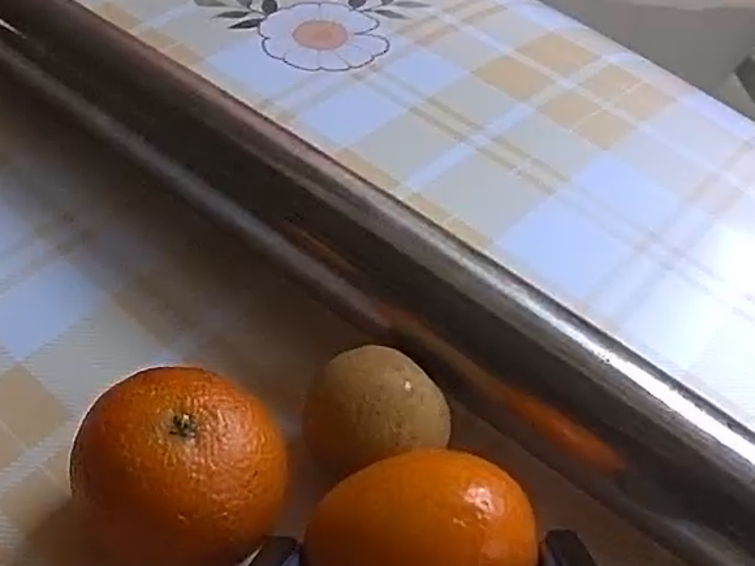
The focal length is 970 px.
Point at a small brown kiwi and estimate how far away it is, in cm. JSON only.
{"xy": [375, 404], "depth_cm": 17.1}
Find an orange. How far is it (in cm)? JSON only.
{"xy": [426, 544], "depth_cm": 13.3}
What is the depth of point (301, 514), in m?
0.178
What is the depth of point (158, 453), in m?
0.151
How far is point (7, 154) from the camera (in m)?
0.233
